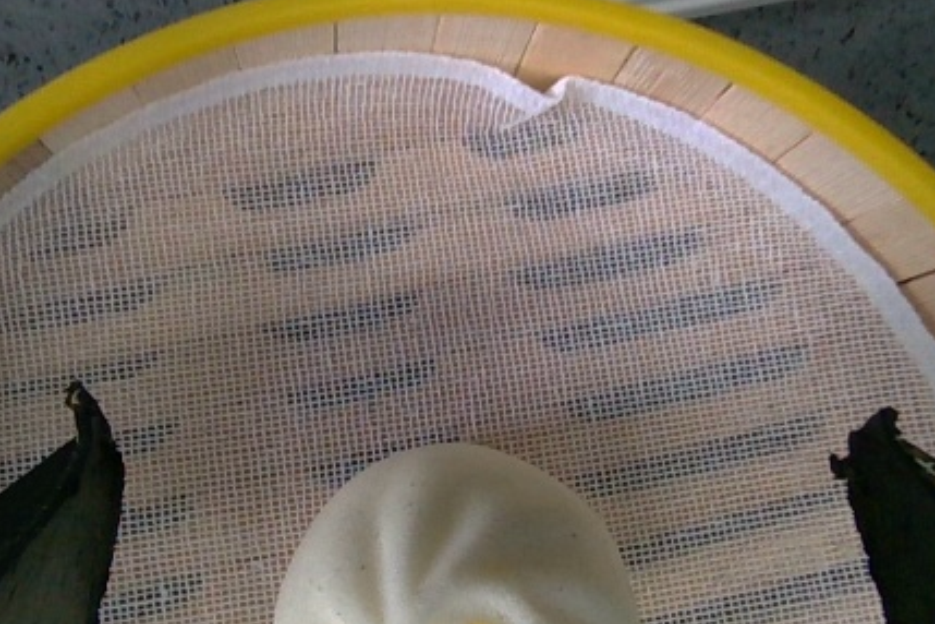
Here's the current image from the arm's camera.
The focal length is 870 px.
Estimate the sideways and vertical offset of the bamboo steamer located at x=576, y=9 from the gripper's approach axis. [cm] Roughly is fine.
2 centimeters to the right, then 4 centimeters up.

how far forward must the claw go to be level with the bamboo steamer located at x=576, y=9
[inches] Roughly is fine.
3 inches.

